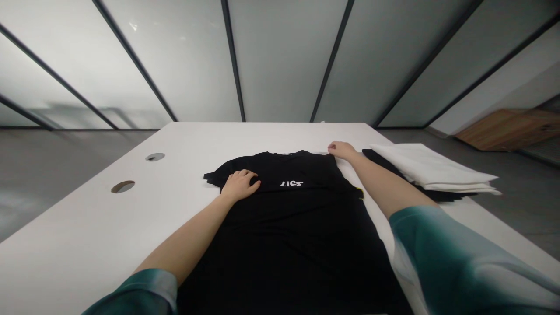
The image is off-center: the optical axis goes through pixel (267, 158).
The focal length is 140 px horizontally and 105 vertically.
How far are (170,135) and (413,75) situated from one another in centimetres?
250.0

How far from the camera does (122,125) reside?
2.24 meters

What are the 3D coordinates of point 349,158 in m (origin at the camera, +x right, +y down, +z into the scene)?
(0.266, -0.001, 0.442)

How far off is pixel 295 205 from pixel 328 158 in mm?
286

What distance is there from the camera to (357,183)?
1.427 feet

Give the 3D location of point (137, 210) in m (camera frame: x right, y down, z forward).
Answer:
(-0.381, 0.202, 0.396)

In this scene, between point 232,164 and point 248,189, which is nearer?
point 248,189

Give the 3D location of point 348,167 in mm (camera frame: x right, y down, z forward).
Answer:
(290, 44, 492)

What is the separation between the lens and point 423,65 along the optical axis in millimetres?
1421

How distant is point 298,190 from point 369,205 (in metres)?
0.20

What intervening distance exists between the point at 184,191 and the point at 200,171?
3.90 inches

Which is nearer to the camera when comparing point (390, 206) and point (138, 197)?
point (390, 206)

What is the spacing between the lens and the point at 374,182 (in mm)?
327

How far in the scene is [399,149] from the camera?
474 mm

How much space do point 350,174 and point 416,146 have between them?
0.30 meters

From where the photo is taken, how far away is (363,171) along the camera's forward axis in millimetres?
369

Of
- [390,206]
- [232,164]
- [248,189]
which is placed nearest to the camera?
[390,206]

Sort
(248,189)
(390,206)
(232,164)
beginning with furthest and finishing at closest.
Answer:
(232,164), (248,189), (390,206)

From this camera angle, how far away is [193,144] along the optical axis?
0.63 meters

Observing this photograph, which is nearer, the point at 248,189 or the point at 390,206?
the point at 390,206

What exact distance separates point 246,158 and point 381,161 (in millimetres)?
511

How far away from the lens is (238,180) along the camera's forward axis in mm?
396

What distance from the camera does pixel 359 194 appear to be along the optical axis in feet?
1.34
